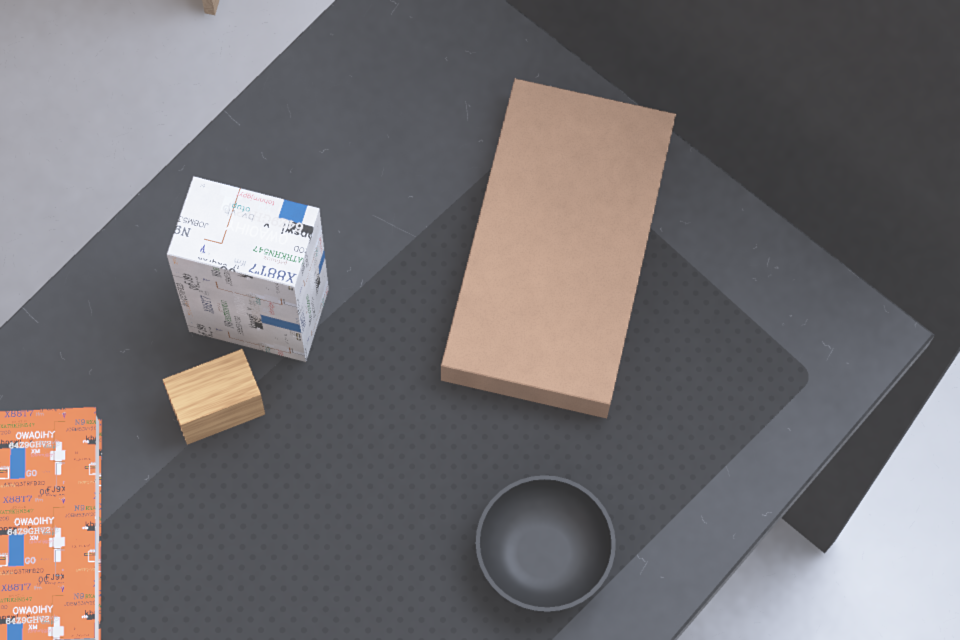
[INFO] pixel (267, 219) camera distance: 160 centimeters.
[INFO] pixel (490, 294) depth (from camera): 171 centimeters.
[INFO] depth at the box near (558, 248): 173 centimeters.
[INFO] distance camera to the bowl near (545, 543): 168 centimeters.
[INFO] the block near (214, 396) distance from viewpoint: 166 centimeters.
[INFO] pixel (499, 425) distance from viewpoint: 171 centimeters.
